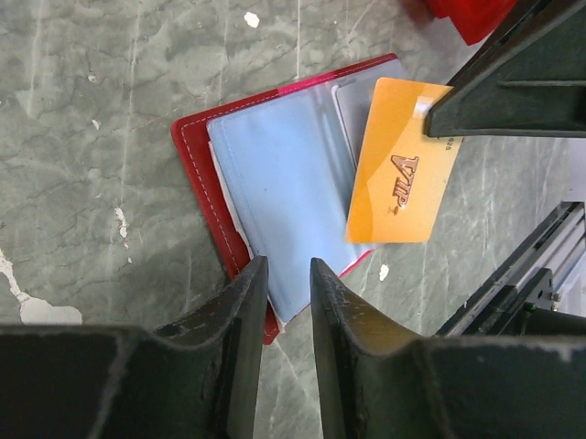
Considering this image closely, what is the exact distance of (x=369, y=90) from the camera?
0.19 m

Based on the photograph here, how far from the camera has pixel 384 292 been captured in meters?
0.10

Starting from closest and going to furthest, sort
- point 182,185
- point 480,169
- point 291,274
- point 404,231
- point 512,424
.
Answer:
point 512,424, point 182,185, point 291,274, point 404,231, point 480,169

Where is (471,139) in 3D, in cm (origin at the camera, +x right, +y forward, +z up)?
(14.9, 29.6, 6.9)

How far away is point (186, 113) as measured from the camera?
0.14m

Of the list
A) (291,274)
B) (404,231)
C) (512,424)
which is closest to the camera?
(512,424)

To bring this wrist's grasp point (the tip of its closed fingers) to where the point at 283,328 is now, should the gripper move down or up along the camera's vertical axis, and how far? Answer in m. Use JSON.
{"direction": "down", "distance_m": 0.034}

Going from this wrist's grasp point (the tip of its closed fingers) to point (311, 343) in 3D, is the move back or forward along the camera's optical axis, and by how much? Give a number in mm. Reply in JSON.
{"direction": "forward", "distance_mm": 41}

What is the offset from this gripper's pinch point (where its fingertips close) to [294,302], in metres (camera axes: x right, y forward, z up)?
(0.000, 0.018, -0.019)

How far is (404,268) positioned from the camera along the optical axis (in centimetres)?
24.1

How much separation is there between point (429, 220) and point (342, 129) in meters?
0.08

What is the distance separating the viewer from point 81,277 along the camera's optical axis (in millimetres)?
121

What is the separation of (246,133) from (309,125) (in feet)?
0.12

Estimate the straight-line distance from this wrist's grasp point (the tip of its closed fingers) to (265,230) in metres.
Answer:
0.02

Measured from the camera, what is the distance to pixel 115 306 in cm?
12.9

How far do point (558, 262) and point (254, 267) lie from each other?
489 millimetres

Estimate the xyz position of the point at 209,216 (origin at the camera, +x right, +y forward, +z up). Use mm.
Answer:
(-33, 142, 2)

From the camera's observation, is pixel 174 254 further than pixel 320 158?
No

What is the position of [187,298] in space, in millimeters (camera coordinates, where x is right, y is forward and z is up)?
(-29, 97, -21)

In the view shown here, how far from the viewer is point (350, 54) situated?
20.0cm

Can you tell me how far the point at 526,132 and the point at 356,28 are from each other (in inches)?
4.18

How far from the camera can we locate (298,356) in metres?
0.18

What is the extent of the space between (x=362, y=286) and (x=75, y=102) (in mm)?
113

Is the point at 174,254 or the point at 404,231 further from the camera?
the point at 404,231

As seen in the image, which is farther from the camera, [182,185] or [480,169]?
[480,169]

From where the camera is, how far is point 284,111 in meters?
0.16

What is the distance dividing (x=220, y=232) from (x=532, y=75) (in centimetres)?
15.5
